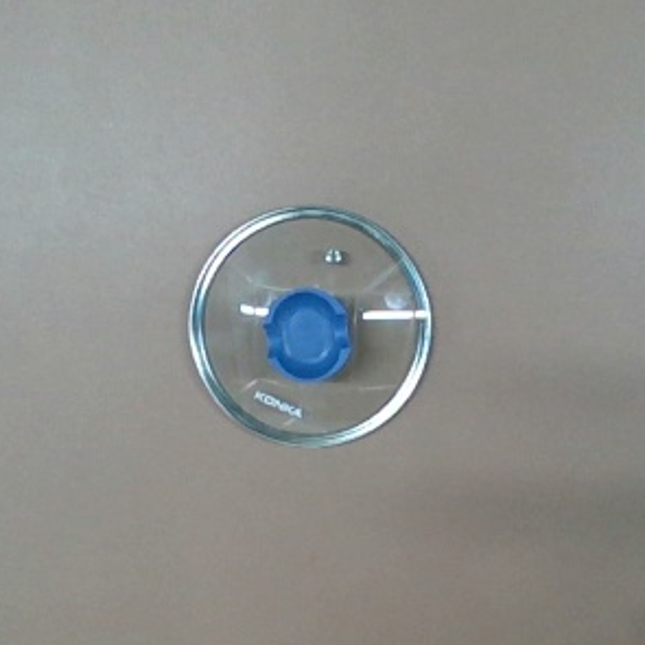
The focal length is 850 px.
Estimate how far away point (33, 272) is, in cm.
60.8
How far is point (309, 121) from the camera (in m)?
0.59
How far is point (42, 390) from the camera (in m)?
0.62
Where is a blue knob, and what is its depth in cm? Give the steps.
Pixel: (309, 331)
Opposite edges: (308, 289), (308, 381)
Size in pixels = 381 - 289 = 92 px
Actual size ≈ 6.1 cm
Distance from the camera = focal length · actual size / size in pixels = 850 · 6.1 / 92 = 56.4 cm
